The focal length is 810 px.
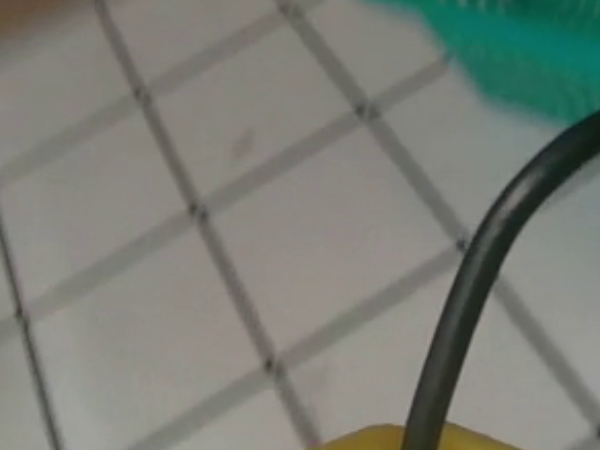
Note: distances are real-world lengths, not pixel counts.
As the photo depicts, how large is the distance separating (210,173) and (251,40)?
9.5 cm

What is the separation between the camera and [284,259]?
387 millimetres

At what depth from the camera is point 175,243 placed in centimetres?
41.4

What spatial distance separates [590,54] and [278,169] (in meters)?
0.191

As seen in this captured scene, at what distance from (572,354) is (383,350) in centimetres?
7.8

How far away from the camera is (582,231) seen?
342mm

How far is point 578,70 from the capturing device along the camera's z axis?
26.8 cm

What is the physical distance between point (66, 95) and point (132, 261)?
0.140 meters

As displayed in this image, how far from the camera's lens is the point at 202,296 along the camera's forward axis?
0.392 meters

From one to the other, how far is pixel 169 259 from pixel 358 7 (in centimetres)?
18.0

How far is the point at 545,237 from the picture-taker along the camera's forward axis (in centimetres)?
34.7

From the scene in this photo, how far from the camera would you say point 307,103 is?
0.434m

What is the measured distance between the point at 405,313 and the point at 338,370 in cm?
3.8

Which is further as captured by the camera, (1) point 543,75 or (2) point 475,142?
(2) point 475,142

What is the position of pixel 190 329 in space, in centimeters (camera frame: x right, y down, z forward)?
(-4.9, 4.8, 38.5)

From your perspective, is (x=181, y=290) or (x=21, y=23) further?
(x=21, y=23)

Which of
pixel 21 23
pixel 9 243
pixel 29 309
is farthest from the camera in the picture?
pixel 21 23

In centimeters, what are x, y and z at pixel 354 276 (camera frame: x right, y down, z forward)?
(2.5, 2.3, 36.9)

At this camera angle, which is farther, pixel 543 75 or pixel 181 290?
pixel 181 290

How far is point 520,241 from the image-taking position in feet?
1.147

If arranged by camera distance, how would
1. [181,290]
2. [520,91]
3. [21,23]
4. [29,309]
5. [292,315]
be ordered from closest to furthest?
[520,91] < [292,315] < [181,290] < [29,309] < [21,23]

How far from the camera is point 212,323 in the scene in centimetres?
38.2

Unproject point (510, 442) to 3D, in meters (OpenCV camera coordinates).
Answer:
(0.081, 0.083, 0.308)
